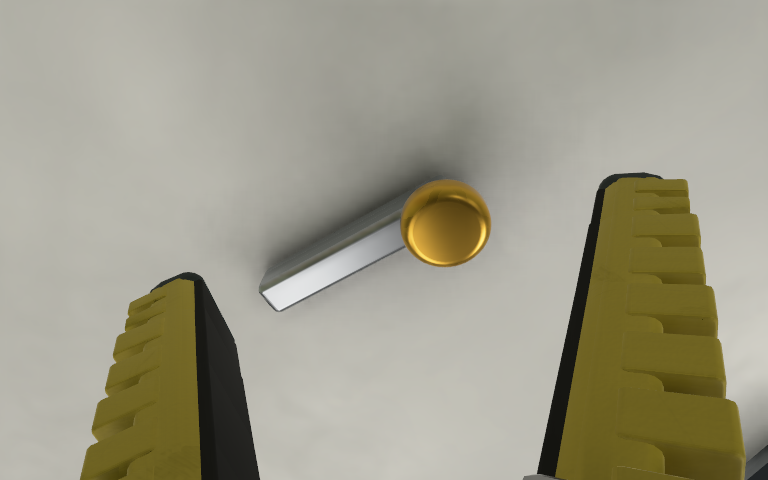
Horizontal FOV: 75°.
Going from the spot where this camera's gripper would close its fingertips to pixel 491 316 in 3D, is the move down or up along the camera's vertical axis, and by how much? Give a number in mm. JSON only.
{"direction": "down", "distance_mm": 22}

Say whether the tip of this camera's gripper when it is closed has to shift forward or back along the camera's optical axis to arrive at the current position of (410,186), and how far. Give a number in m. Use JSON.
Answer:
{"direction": "forward", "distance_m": 0.036}

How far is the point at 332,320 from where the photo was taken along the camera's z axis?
0.20m

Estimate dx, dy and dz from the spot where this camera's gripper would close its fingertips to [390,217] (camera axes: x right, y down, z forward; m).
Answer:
(-0.002, -0.016, 0.028)

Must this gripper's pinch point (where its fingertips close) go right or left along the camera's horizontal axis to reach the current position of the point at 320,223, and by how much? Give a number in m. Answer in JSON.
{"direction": "left", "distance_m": 0.028}

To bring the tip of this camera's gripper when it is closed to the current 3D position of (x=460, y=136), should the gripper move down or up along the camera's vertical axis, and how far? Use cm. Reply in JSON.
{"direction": "up", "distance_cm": 4.3}

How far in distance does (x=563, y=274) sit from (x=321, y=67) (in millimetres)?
116

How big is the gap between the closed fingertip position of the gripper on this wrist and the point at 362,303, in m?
0.06

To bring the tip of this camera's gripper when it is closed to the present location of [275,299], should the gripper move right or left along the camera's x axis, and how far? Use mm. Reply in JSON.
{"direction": "left", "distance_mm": 44}

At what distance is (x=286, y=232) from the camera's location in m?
0.19

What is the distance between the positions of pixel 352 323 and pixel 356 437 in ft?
0.22

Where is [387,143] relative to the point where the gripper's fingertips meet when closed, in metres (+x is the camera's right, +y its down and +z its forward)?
(-0.003, -0.041, 0.029)

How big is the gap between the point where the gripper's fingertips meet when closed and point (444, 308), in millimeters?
66

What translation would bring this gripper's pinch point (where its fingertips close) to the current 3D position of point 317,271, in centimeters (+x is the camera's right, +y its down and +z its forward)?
(-2.8, 0.3, 3.8)

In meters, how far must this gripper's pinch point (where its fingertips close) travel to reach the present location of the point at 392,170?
0.05

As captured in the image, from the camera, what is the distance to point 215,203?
7.17 inches

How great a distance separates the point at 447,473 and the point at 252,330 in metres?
0.12

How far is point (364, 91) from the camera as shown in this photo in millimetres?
161

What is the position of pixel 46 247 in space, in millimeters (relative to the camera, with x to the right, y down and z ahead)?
(-131, 3, 194)

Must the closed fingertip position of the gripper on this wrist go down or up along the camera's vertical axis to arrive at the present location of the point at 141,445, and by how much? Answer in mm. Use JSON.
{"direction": "down", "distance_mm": 25}
